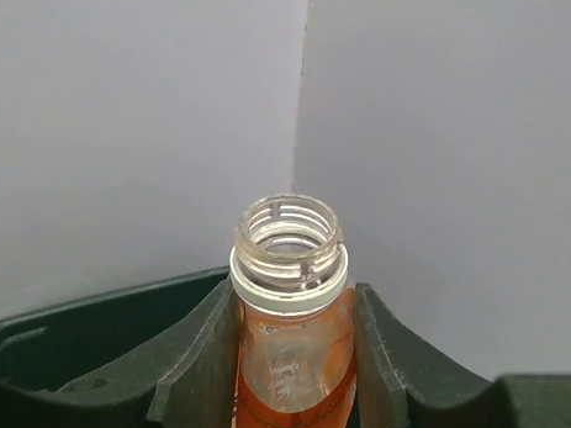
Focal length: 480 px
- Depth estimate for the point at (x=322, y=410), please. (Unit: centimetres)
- 12.8 cm
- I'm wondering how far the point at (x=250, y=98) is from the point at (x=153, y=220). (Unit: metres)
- 0.170 m
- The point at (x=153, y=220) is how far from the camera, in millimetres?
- 487 mm
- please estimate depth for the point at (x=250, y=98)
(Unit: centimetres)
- 53.9 cm
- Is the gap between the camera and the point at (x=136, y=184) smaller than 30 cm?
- no
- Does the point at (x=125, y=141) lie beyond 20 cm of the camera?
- yes
